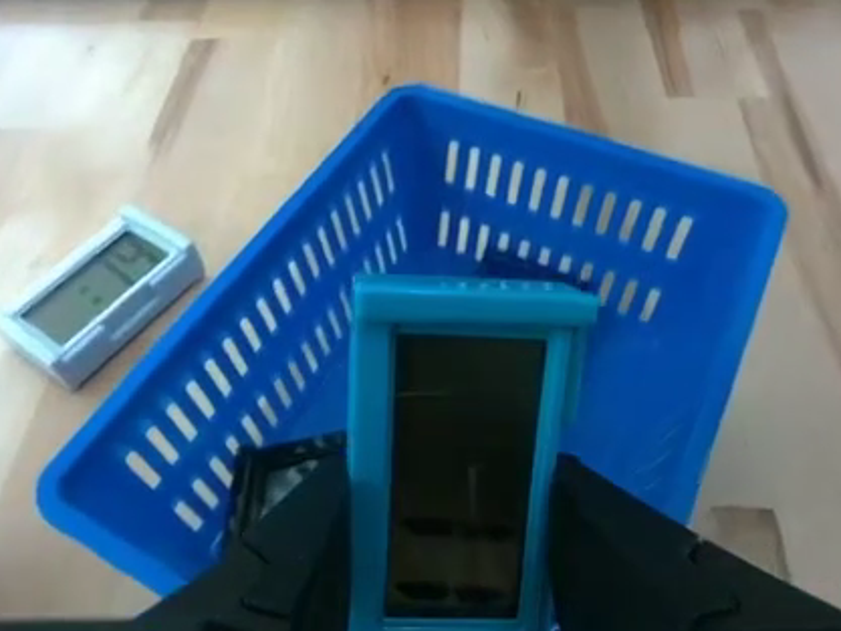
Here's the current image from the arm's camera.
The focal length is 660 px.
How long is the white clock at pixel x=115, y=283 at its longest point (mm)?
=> 63
